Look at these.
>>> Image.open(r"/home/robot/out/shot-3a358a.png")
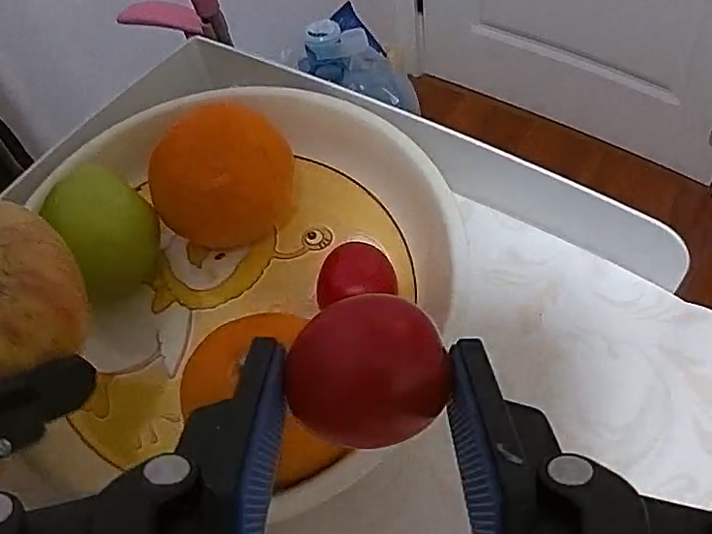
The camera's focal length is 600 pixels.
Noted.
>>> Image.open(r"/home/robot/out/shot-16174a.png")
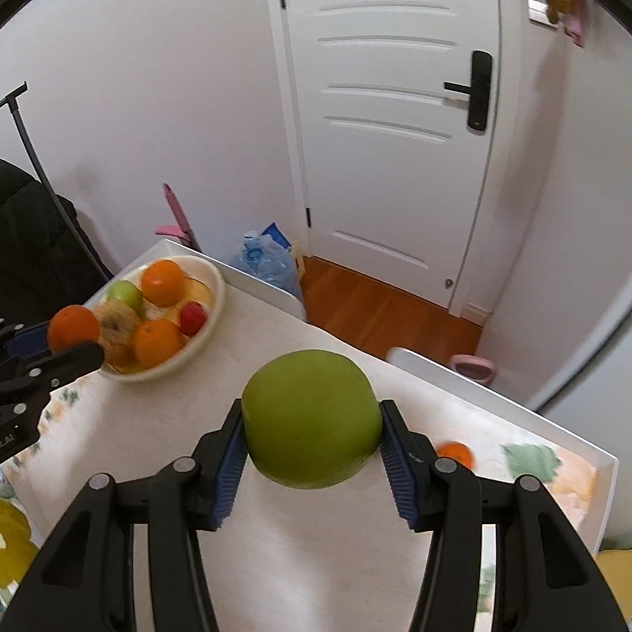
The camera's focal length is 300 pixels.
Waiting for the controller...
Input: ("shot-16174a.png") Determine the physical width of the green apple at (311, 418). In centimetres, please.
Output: 5.0 centimeters
